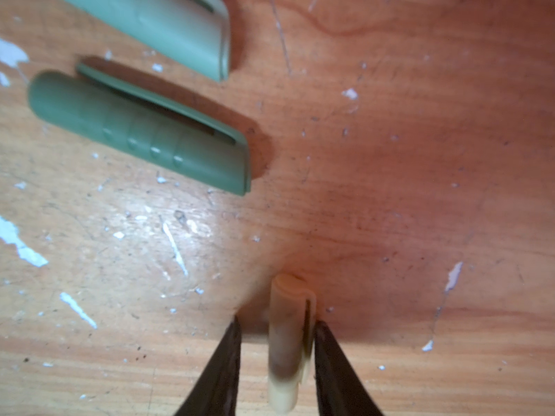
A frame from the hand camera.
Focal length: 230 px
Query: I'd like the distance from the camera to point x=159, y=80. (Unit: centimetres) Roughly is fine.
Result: 7 centimetres.
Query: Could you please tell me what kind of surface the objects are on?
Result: They are on a worn, orange-brown wooden surface with white marks.
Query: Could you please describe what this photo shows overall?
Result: Two green objects that look like pen caps with clips are near the top left, one of them cut off by the edge of the photo. A tan cap-like object is near the bottom, between two dark gripper tips. They are all seen against a worn orange-brown wooden surface with pale marks and scratches.
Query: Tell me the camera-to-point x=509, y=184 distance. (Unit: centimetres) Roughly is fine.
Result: 8 centimetres.
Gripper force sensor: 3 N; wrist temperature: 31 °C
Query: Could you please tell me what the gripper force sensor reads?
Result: The gripper force sensor reads 3 N.
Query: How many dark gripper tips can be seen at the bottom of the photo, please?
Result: Two gripper tips
